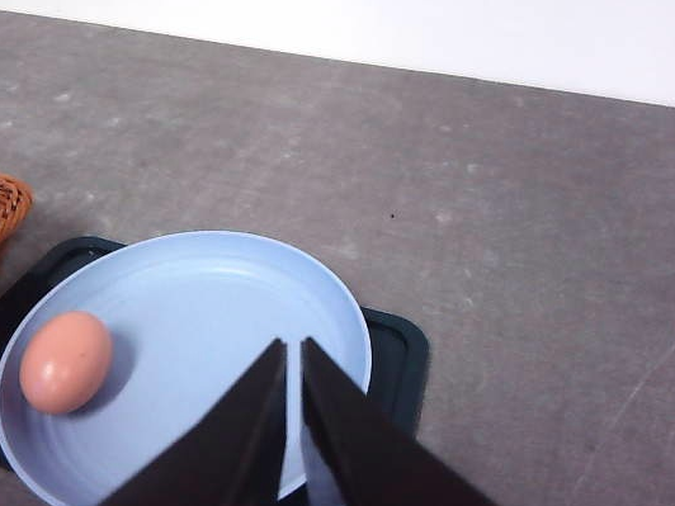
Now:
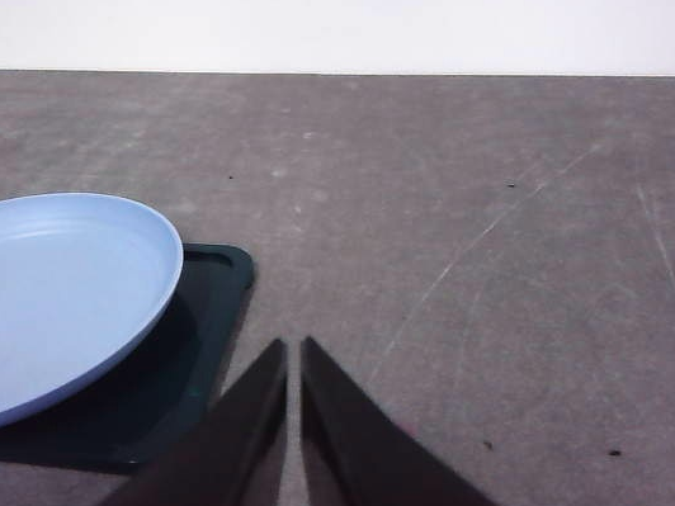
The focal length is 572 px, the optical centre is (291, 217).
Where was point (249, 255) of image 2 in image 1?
[422, 333]
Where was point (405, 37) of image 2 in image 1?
[588, 54]
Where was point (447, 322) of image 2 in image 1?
[639, 462]
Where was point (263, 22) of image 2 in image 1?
[430, 18]
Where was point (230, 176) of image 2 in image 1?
[392, 215]
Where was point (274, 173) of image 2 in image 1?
[439, 217]
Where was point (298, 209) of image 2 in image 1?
[468, 273]
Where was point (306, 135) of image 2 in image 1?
[470, 167]
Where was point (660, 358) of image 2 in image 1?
out of view
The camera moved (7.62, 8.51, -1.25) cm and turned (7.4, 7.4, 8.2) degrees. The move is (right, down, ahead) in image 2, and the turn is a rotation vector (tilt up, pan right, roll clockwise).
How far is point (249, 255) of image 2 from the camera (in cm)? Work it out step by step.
Match in image 1: (422, 333)
Lens distortion: small
Without the rotation = (422, 333) rotated by (-7.4, -7.4, -8.2) degrees = (370, 393)
Disparity in y = 393 - 255 = 138 px
Pixels from centre = 393 - 217 = 176 px
Depth = (focal length * move down - pixels from centre * move ahead) / disparity = (572 * 8.51 - 176 * (-1.25)) / 138 = (4867.72 - (-220)) / 138 = 5087.72 / 138 = 36.9 cm
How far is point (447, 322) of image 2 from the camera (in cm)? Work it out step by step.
Match in image 1: (639, 462)
Lens distortion: small
Without the rotation = (639, 462) rotated by (-7.4, -7.4, -8.2) degrees = (597, 485)
Disparity in y = 485 - 322 = 163 px
Pixels from centre = 485 - 217 = 268 px
Depth = (focal length * move down - pixels from centre * move ahead) / disparity = (572 * 8.51 - 268 * (-1.25)) / 163 = (4867.72 - (-335)) / 163 = 5202.72 / 163 = 31.9 cm
